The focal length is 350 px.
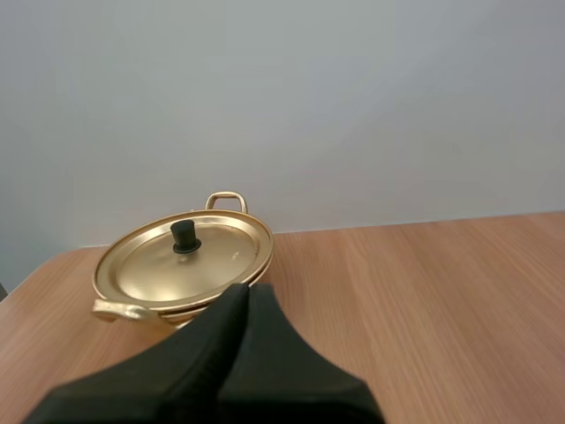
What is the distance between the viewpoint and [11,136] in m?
0.430

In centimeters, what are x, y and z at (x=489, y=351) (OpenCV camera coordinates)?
(17.2, 12.0, 29.1)

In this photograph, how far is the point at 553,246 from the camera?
16.35 inches

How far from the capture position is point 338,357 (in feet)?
0.978

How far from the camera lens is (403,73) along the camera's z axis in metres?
0.400

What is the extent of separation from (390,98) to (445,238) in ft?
0.638

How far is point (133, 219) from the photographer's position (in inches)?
19.24

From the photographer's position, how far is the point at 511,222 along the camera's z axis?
472 mm

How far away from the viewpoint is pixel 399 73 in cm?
40.0

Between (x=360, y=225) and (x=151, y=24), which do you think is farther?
(x=360, y=225)

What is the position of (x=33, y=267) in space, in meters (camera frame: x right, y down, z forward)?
(-0.395, 0.087, 0.526)

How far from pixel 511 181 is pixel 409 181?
142 millimetres

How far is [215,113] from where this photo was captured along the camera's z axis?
0.420 metres

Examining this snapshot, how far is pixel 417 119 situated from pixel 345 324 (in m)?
0.264

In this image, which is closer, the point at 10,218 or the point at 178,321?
the point at 178,321

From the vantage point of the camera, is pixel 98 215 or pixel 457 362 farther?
pixel 98 215

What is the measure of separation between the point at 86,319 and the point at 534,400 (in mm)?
416

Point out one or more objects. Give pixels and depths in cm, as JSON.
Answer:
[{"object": "small black knob", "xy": [185, 236], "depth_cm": 32.3}]
